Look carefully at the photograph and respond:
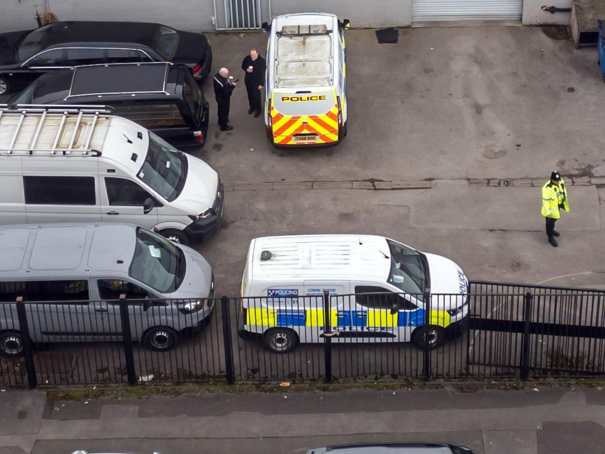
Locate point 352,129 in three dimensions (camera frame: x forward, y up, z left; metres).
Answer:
(27.08, 2.00, -1.03)

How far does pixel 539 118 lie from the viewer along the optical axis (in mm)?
27264

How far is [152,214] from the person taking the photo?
903 inches

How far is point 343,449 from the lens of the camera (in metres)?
17.6

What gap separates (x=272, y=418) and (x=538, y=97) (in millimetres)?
11198

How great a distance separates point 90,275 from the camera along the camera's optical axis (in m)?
20.4

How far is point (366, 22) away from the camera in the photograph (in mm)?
30487

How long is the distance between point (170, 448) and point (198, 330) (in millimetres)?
2269

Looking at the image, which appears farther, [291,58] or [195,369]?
[291,58]

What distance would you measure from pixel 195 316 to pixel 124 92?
6.43m

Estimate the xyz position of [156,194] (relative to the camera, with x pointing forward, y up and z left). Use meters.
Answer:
(22.78, 0.57, 2.51)

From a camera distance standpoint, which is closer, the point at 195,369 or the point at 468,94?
the point at 195,369

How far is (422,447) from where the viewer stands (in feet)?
57.6

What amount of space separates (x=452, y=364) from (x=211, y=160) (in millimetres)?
7579

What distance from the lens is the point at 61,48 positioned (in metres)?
27.3

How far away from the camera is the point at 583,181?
25371 mm

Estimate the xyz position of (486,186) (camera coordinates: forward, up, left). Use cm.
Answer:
(2527, 78, -352)

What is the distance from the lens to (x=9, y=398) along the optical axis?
2042 centimetres

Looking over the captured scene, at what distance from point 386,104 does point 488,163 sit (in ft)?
9.85

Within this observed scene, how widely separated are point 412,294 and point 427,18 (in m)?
11.9
